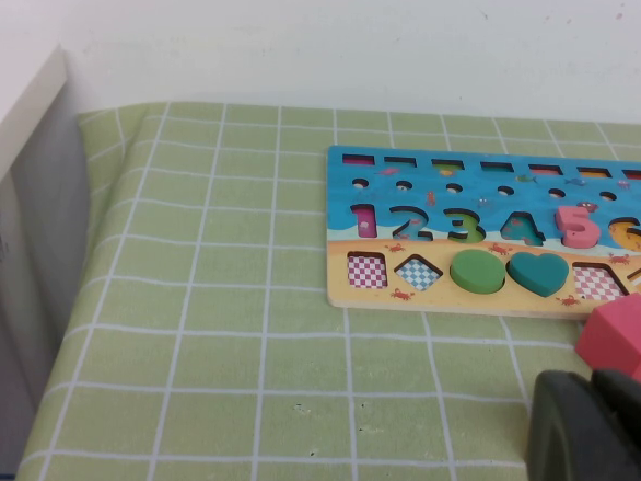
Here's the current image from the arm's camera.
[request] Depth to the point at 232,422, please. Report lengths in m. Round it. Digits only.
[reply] 0.34
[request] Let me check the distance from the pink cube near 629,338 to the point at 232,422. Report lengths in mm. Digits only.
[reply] 213
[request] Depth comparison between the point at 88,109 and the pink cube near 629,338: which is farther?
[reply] point at 88,109
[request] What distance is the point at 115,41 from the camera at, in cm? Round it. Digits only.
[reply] 57
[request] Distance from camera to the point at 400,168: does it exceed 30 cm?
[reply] yep
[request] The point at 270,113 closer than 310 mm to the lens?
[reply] nope
